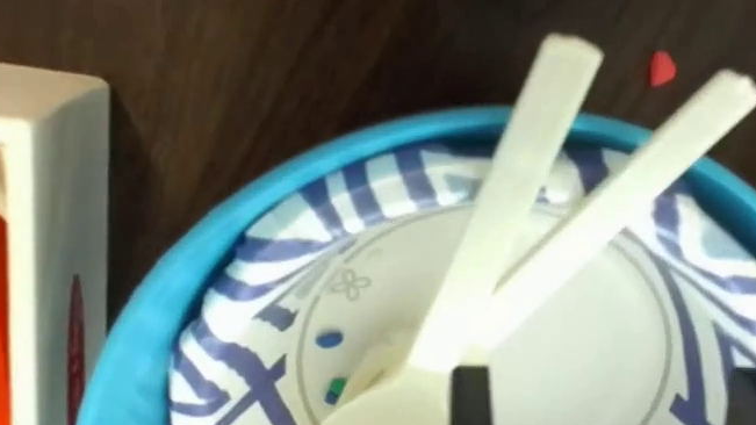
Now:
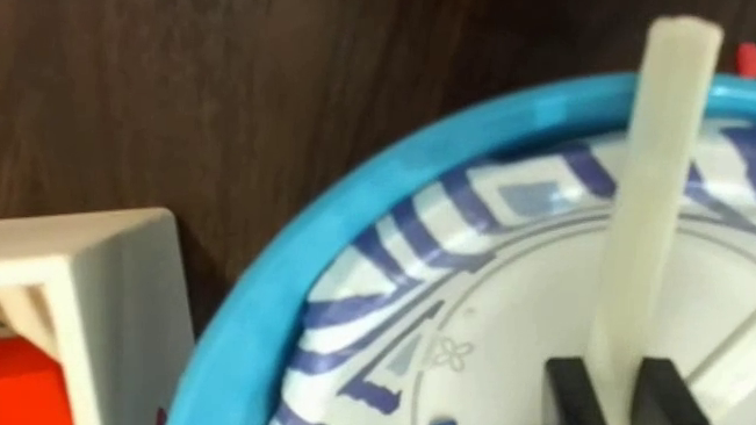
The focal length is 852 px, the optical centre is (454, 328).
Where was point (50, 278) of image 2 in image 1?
[11, 140]
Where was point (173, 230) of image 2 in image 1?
[107, 102]
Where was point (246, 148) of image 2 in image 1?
[193, 38]
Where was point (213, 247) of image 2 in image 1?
[141, 126]
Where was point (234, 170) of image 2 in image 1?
[177, 57]
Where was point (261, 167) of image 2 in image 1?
[205, 61]
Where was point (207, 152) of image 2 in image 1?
[153, 34]
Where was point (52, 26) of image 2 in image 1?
out of view
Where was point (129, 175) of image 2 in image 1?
[69, 38]
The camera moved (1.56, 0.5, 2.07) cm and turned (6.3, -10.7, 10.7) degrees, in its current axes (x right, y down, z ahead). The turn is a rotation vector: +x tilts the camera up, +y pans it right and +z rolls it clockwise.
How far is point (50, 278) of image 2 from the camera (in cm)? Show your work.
Match in image 1: (11, 140)
Lens distortion: small
Without the rotation = (11, 140) rotated by (-6.3, 10.7, -10.7) degrees = (185, 310)
Shift in x = 185 − 50 = 135 px
Pixels from centre = 185 − 454 = -269 px
Depth = (focal length × move right − pixels from centre × move ahead) ÷ shift = (852 × 1.56 − (-269) × 2.07) ÷ 135 = (1329.12 − (-556.83)) ÷ 135 = 1885.95 ÷ 135 = 14.0 cm
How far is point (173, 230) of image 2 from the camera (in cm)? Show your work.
Match in image 1: (107, 102)
Lens distortion: small
Without the rotation = (107, 102) rotated by (-6.3, 10.7, -10.7) degrees = (261, 258)
Shift in x = 261 − 173 = 88 px
Pixels from centre = 261 − 454 = -193 px
Depth = (focal length × move right − pixels from centre × move ahead) ÷ shift = (852 × 1.56 − (-193) × 2.07) ÷ 88 = (1329.12 − (-399.51)) ÷ 88 = 1728.63 ÷ 88 = 19.6 cm
